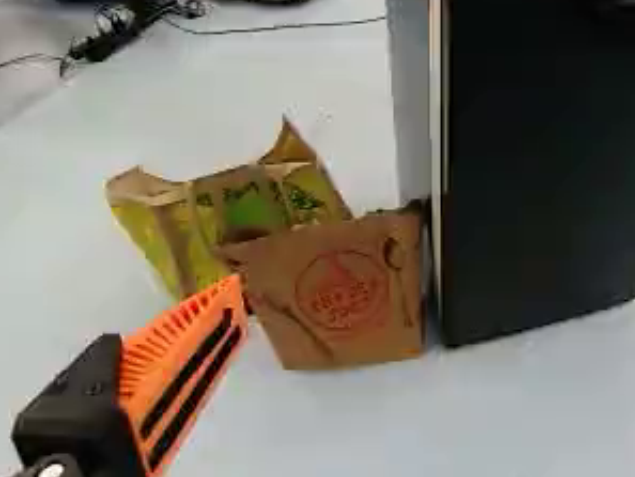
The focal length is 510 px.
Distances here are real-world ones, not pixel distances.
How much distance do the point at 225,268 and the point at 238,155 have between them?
0.50m

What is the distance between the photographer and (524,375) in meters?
0.99

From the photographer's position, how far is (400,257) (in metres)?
0.95

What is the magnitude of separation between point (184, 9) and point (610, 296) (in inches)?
85.51

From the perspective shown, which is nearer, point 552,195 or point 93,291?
point 552,195

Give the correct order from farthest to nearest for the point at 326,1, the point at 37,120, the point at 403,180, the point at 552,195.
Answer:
1. the point at 326,1
2. the point at 37,120
3. the point at 403,180
4. the point at 552,195

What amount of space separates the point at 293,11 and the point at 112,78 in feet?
2.60

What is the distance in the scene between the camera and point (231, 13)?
2.34 metres

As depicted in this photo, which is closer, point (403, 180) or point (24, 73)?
point (403, 180)

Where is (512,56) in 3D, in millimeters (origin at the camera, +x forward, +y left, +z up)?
(580, -237, 225)

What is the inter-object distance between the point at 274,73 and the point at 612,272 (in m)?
1.43

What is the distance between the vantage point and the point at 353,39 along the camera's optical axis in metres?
2.04

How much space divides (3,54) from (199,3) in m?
0.79

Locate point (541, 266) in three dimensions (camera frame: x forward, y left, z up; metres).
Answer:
(0.886, -0.408, -0.054)

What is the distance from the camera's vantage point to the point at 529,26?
55.4 centimetres

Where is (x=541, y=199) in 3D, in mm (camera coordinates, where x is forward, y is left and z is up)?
(762, -355, 59)

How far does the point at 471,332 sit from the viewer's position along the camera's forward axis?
1.00m

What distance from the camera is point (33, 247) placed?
1.49m

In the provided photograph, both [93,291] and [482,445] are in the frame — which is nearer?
[482,445]

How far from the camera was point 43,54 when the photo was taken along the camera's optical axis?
89.99 inches

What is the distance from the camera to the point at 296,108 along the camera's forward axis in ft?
5.78

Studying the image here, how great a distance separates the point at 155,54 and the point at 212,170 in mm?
854

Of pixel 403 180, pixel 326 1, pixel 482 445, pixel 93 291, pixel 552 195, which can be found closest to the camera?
pixel 552 195
